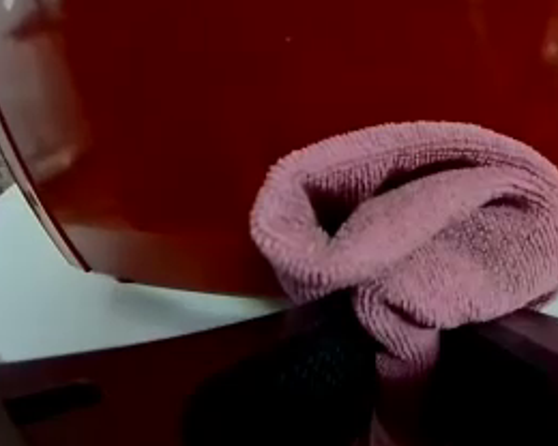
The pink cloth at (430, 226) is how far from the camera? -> 0.078 m.
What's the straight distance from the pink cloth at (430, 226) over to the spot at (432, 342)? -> 0.035 m.
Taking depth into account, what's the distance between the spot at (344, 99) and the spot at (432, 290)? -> 0.055 m.
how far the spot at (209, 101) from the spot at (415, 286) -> 0.075 m.
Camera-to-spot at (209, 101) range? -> 0.092 m.
